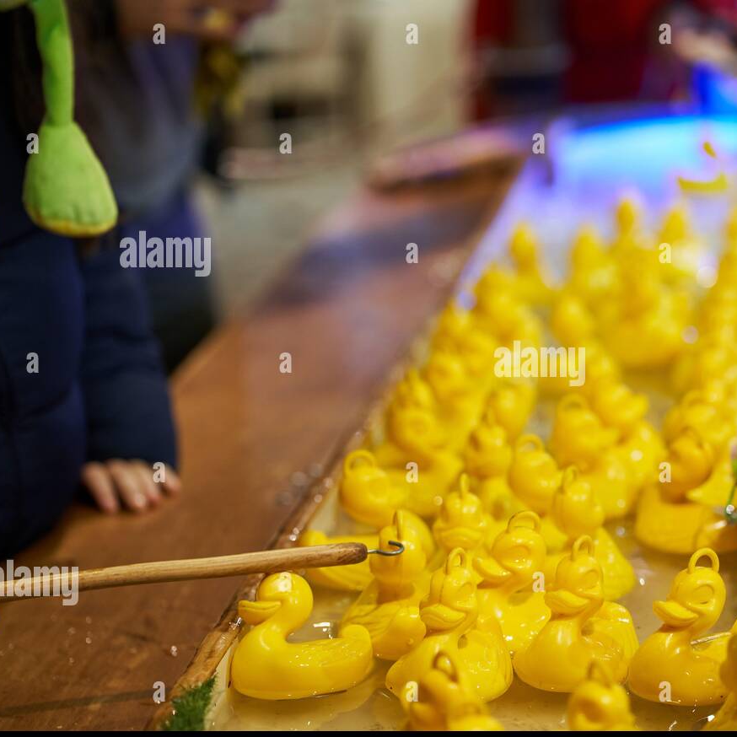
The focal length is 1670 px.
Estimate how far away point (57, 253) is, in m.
1.301
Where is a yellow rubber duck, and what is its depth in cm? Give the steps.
Position in the image: (578, 627)
Opposite edges: (560, 690), (593, 540)
Size in pixels = √((593 - 560)² + (690 - 540)²) = 154 px
Physical size ≈ 10.3 cm
Distance = focal length · physical size / size in pixels = 1670 · 10.3 / 154 = 111.7 cm
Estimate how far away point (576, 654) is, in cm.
110.6
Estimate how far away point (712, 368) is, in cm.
144.4
